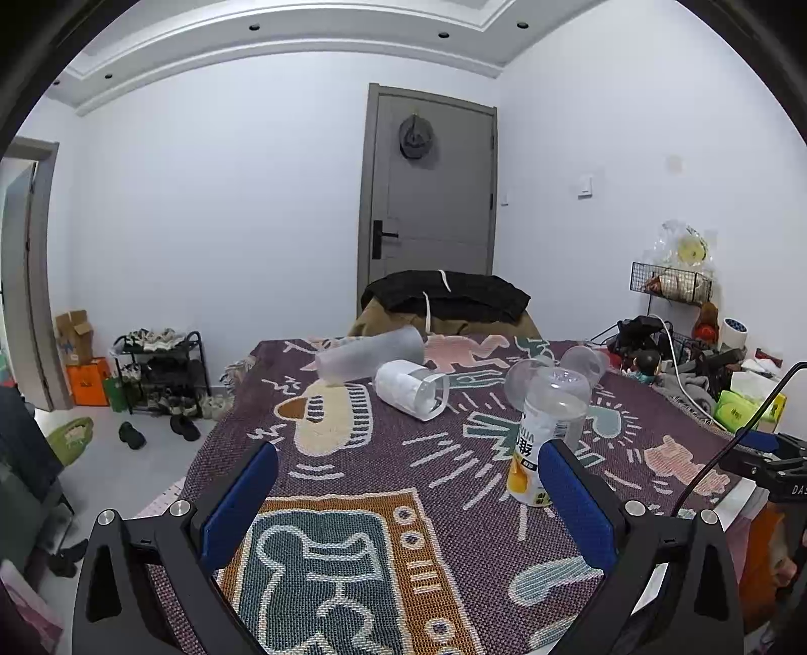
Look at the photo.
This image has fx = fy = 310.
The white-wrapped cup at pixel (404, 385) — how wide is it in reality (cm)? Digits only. 6.8
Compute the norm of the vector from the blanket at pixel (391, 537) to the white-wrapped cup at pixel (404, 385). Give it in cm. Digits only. 21.7
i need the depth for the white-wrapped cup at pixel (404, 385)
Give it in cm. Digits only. 41.7
